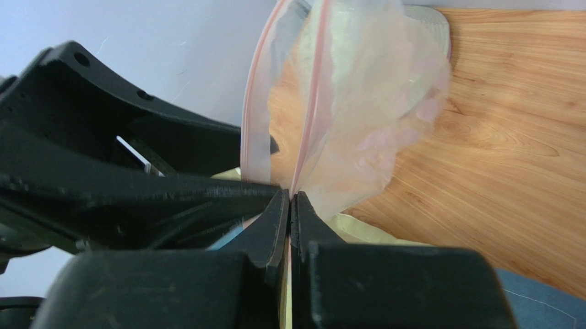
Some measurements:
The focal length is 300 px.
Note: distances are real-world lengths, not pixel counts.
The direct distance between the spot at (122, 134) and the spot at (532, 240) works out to 36.5 cm.
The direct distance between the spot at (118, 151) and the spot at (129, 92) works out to 3.5 cm.
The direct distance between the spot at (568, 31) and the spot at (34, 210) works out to 47.0 cm.
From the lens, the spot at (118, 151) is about 16.5 cm away.
